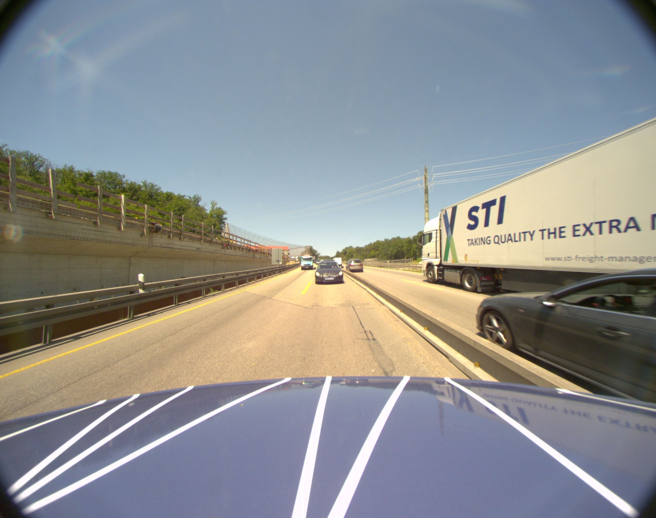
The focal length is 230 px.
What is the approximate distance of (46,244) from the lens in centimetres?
808

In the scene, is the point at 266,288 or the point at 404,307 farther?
the point at 266,288

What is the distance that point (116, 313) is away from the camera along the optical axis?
19.6 feet

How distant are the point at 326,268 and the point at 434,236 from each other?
7427mm

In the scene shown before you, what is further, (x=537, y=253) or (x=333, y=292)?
(x=333, y=292)

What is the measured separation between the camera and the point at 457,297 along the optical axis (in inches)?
386

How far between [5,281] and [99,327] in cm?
461

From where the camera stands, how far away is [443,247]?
11.8m

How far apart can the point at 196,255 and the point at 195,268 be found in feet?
5.88

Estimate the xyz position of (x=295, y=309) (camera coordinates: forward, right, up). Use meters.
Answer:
(7.98, -1.17, -1.65)

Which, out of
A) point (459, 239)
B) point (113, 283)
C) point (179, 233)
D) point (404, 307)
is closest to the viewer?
point (404, 307)

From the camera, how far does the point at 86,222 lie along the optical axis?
30.3 ft

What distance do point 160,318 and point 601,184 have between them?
39.0ft

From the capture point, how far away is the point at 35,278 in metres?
8.41

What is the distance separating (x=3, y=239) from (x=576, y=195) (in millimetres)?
15686

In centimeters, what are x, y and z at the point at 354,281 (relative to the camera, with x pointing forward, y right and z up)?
(1571, 174, -135)

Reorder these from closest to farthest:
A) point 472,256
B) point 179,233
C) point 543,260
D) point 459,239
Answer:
point 543,260
point 472,256
point 459,239
point 179,233

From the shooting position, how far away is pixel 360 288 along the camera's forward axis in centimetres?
1251

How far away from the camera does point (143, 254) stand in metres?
12.8

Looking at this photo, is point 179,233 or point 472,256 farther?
point 179,233

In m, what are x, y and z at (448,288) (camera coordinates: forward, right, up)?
(11.91, 6.14, -1.40)

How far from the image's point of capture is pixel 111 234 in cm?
1036

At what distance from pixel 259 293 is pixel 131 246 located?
6.66 metres
